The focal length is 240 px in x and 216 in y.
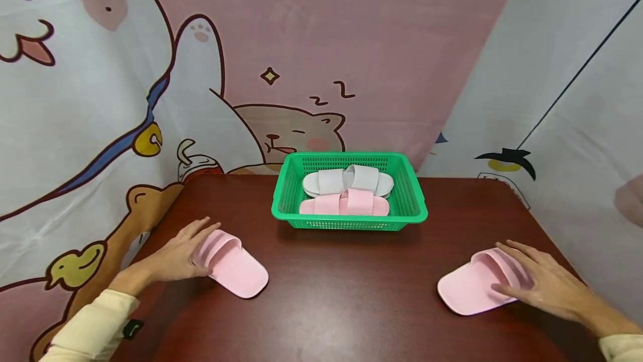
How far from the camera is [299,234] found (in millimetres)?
605

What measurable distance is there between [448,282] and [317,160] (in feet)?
1.486

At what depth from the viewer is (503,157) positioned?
0.670 meters

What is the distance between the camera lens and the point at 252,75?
20.50 inches

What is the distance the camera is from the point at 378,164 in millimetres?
693

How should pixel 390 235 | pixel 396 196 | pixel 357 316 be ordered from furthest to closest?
pixel 396 196 > pixel 390 235 > pixel 357 316

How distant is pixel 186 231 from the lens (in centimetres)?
50.1

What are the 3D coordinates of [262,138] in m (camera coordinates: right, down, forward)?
(-0.147, -0.139, 0.666)

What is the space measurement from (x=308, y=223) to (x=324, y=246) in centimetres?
7.3

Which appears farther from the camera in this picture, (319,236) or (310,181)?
(310,181)

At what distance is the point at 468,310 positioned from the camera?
0.445m

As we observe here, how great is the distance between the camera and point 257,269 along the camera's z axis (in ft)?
1.737

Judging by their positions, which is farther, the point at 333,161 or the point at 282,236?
the point at 333,161

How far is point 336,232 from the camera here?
603 millimetres

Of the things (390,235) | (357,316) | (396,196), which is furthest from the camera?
(396,196)

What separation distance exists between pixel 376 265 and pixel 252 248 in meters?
0.300

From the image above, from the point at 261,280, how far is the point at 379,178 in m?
0.424

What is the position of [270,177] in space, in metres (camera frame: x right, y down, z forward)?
(-0.155, -0.017, 0.818)

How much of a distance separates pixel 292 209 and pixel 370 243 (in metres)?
0.221

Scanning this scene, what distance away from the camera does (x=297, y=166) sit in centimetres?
71.1

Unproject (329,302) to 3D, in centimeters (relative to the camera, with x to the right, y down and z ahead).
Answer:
(3.1, 26.9, 47.9)

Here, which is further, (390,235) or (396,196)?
(396,196)

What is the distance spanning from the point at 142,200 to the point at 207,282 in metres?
0.273
